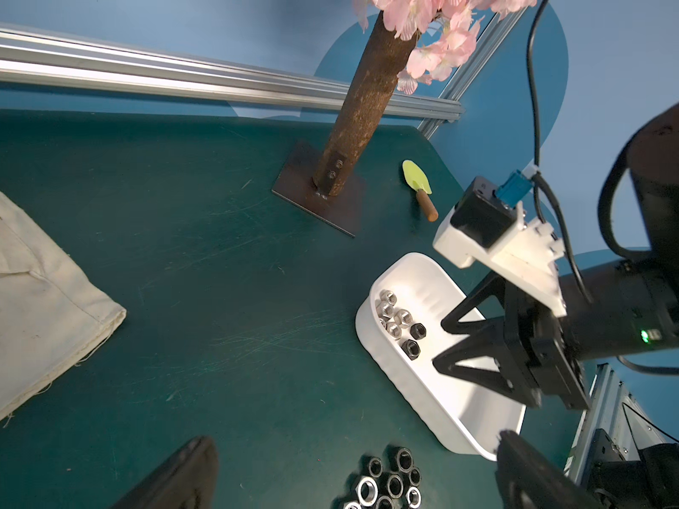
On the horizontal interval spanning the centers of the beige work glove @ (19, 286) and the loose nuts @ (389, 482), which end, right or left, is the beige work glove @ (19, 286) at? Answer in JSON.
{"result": "left"}
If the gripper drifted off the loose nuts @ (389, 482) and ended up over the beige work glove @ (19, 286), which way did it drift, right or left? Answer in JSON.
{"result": "left"}
